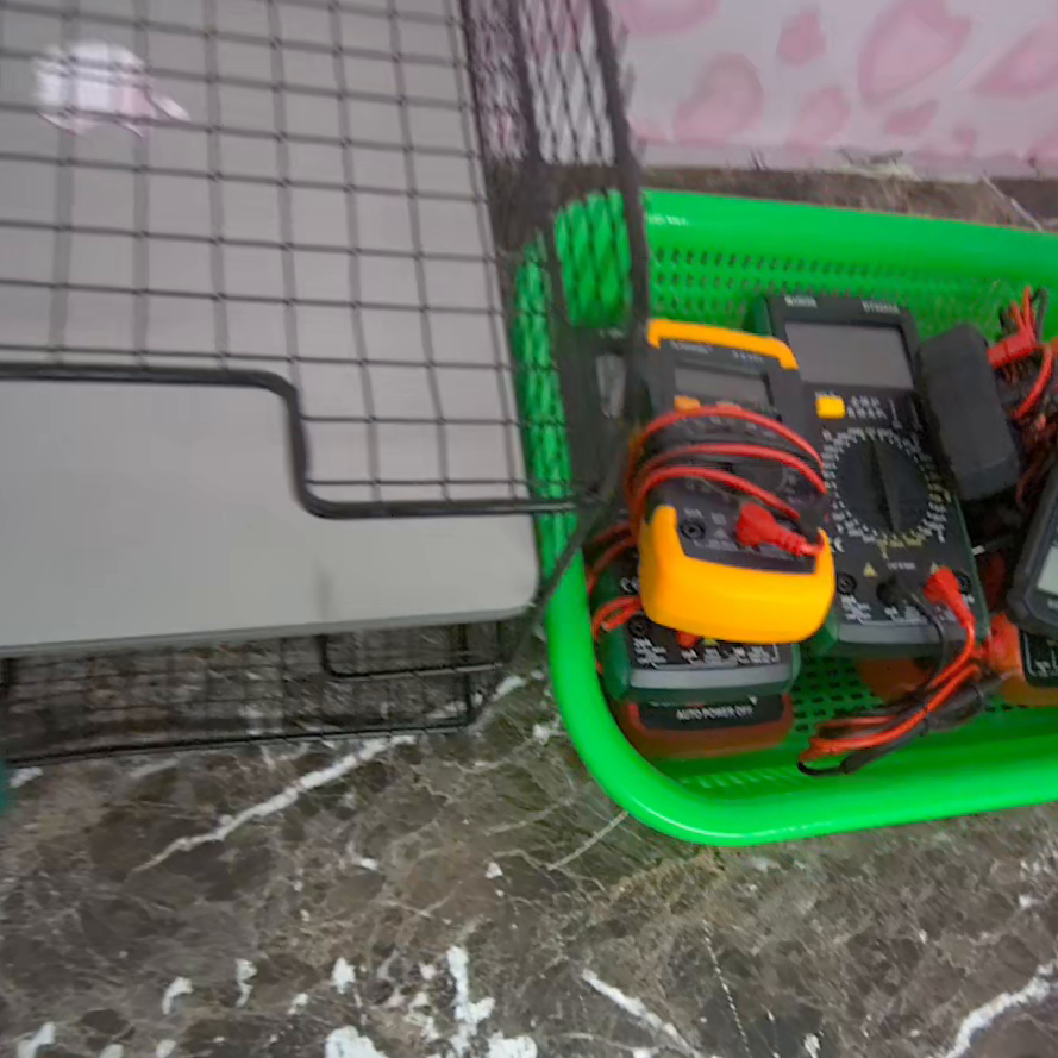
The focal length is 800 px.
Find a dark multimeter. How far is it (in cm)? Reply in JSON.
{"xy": [897, 520], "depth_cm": 34.9}
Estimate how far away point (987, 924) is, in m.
0.41
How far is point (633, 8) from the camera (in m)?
0.42
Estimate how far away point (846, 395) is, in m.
0.36
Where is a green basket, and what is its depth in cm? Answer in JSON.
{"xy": [731, 248], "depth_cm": 37.0}
